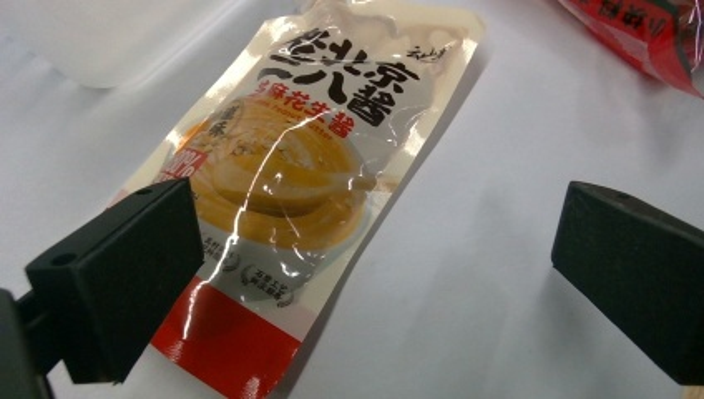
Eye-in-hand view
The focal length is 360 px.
The camera sees the spot at pixel (45, 57) at a depth of 15.9 cm.
From the spot at pixel (258, 354) to the spot at pixel (445, 138) it is 9.9 cm.
The range from the camera to the spot at pixel (445, 138) is 13.9 cm.
